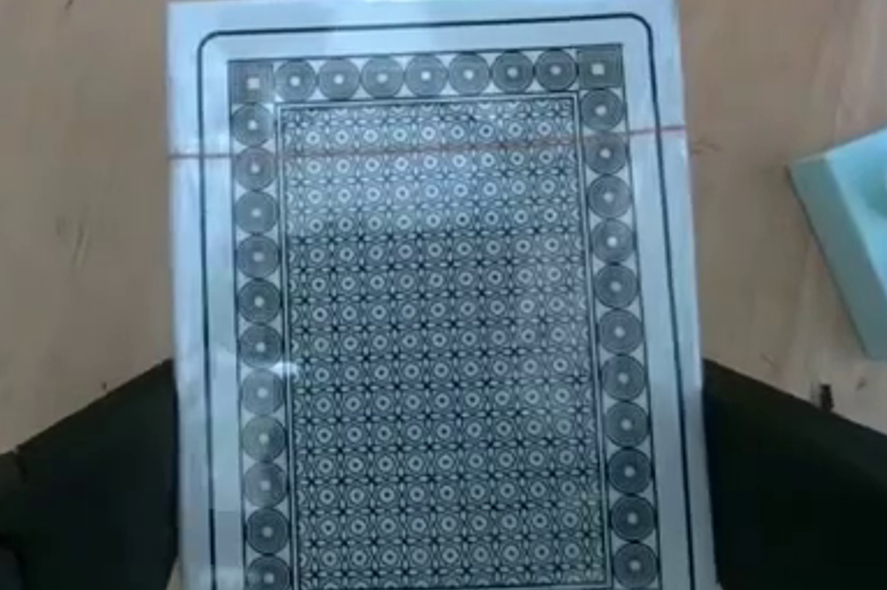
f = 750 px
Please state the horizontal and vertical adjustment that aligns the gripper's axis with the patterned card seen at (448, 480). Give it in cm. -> right 0.1 and down 0.2
